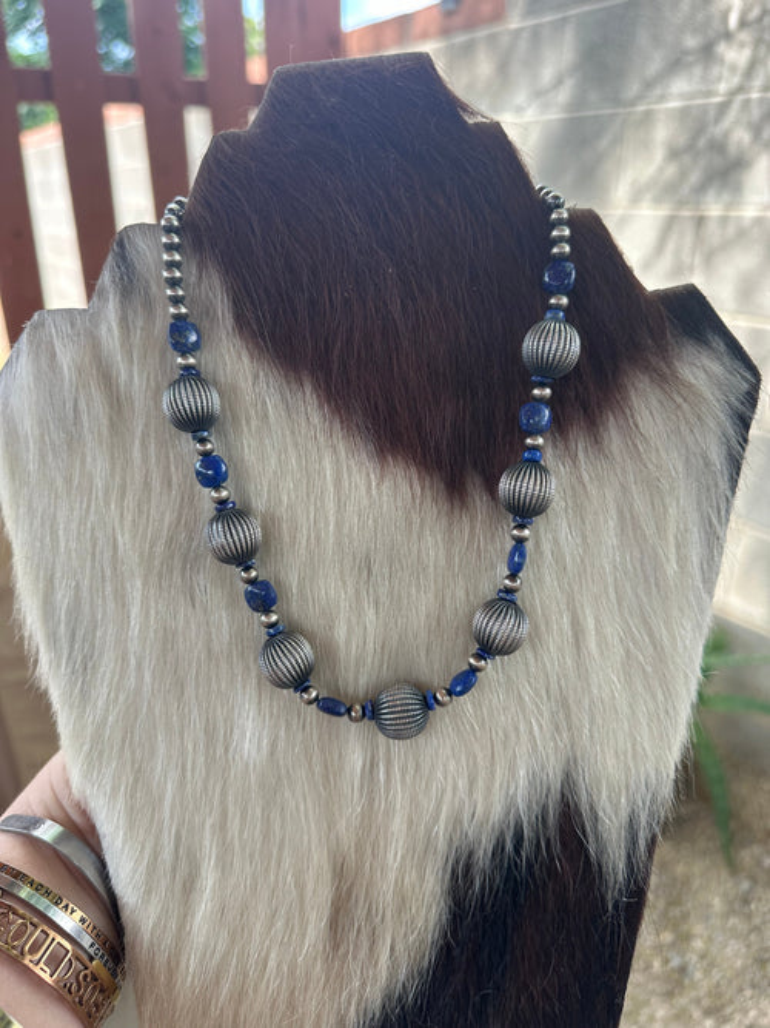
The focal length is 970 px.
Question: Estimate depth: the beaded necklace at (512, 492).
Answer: approx. 30.3 centimeters

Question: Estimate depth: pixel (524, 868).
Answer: approx. 33.8 centimeters

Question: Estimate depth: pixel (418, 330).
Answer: approx. 30.4 centimeters

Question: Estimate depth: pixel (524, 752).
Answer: approx. 33.0 centimeters

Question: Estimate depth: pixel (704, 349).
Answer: approx. 32.6 centimeters

